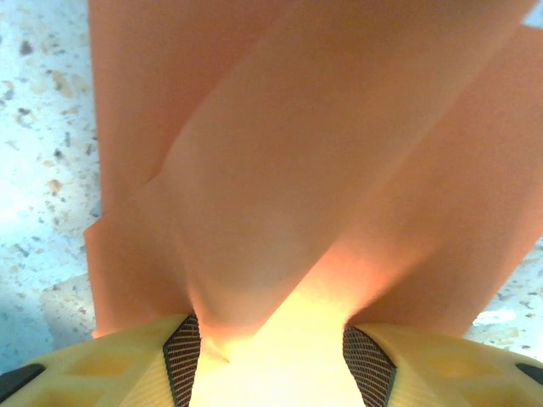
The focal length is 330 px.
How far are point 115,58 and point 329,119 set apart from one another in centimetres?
4.2

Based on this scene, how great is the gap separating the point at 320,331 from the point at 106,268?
0.059m

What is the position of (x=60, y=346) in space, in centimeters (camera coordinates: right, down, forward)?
(-7.4, 4.8, 11.4)

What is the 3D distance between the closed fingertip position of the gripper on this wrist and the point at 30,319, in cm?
8.3

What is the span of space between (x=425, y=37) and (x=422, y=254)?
0.043 metres

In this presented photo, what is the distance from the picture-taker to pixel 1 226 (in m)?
0.090

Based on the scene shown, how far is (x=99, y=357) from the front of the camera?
6.8cm

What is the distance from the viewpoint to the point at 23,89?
70mm

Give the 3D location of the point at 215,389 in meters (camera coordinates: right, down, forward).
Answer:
(-0.019, 0.060, 0.108)

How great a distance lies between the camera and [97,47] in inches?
2.45

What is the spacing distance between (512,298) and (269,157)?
0.064m

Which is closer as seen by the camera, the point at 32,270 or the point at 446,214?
the point at 446,214

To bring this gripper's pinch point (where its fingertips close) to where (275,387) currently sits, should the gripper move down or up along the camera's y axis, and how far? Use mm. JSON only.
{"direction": "down", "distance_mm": 22}

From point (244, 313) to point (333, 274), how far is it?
0.027m

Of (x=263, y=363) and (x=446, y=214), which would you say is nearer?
(x=446, y=214)

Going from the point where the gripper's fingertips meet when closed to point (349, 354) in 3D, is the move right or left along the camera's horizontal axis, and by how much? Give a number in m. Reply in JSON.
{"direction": "right", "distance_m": 0.019}

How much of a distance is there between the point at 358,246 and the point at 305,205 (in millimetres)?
15

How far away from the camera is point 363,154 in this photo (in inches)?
2.50

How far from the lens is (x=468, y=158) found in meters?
0.061

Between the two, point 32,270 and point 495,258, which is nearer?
point 495,258

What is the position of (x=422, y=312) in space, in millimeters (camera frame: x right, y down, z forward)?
(36, 25, 79)

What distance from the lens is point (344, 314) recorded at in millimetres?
84

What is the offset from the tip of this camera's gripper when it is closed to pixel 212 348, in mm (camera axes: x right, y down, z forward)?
(-19, 8, 5)

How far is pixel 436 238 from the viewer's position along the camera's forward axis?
0.229 feet

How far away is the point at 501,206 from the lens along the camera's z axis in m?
0.065
